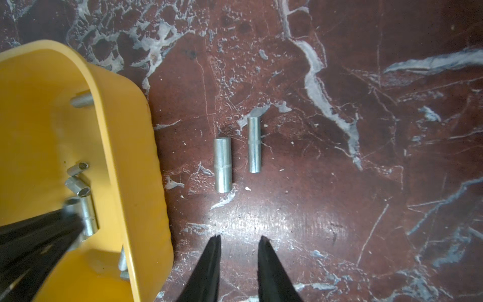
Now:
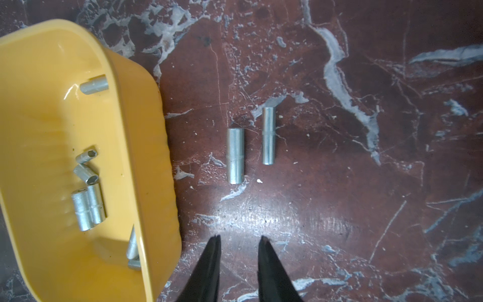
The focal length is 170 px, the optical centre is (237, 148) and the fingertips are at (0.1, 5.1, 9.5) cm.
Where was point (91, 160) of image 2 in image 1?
[82, 172]
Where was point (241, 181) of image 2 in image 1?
[230, 189]
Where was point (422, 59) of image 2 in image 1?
[395, 68]
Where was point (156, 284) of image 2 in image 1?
[146, 294]
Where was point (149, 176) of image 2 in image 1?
[137, 188]
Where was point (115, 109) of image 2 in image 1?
[100, 125]
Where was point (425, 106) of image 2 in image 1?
[401, 113]
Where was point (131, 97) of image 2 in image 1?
[117, 111]
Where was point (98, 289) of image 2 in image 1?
out of view
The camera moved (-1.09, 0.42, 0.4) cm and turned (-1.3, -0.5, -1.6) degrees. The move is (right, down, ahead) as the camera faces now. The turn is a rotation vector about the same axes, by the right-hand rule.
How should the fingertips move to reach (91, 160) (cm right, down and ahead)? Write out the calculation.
Same point in image 1: (82, 172)
Lens distortion: small
Without the rotation = (82, 172) rotated by (1.3, 0.5, 1.6) degrees = (85, 164)
Parallax in x = 85 - 91 = -6 px, too small to triangulate
Depth ~ 21.3 cm
Right of the camera = (x - centre x) * depth / focal length = (91 - 237) * 21.3 / 170 = -18.3 cm
Down from the camera = (y - centre y) * depth / focal length = (160 - 148) * 21.3 / 170 = 1.5 cm
Offset = (right, down, depth) - fingertips = (-18.3, 1.5, 21.3) - (0.1, 5.1, 9.5) = (-18.4, -3.6, 11.8) cm
Is that point where the fingertips would close? no
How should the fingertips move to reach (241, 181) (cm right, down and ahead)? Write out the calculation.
Same point in image 1: (230, 189)
Lens distortion: small
Without the rotation = (230, 189) rotated by (1.3, 0.5, 1.6) degrees = (230, 185)
Parallax in x = 230 - 241 = -11 px
Pixels from centre = 230 - 237 = -7 px
Depth = (focal length * move right - pixels from centre * move ahead) / parallax = (170 * (-1.09) - (-7) * 0.4) / (-11) = (-185.3 - (-2.8)) / (-11) = -182.5 / (-11) = 16.6 cm
Right of the camera ~ 0.4 cm
Down from the camera ~ 2.9 cm
Offset = (right, down, depth) - fingertips = (0.4, 2.9, 16.6) - (0.1, 5.1, 9.5) = (0.3, -2.2, 7.1) cm
Is that point where the fingertips would close? no
